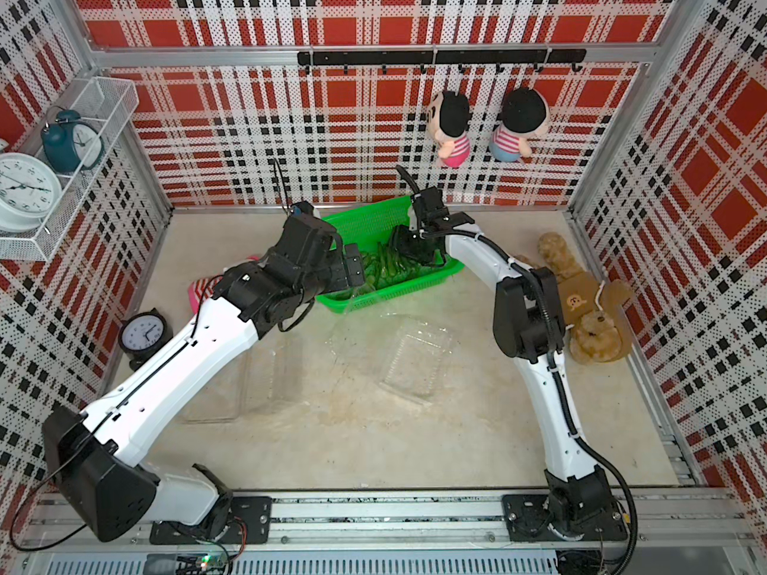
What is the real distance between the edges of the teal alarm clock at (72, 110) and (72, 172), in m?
0.116
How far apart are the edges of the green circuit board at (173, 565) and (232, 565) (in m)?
0.117
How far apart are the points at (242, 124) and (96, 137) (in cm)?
36.6
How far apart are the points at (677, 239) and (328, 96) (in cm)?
81.5
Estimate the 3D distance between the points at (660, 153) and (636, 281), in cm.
29.7
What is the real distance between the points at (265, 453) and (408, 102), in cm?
82.7
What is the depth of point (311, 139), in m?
1.123
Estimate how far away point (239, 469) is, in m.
0.811
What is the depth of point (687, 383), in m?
0.875
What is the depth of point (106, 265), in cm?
99.7
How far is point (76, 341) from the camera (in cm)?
88.5
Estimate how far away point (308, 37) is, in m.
0.905
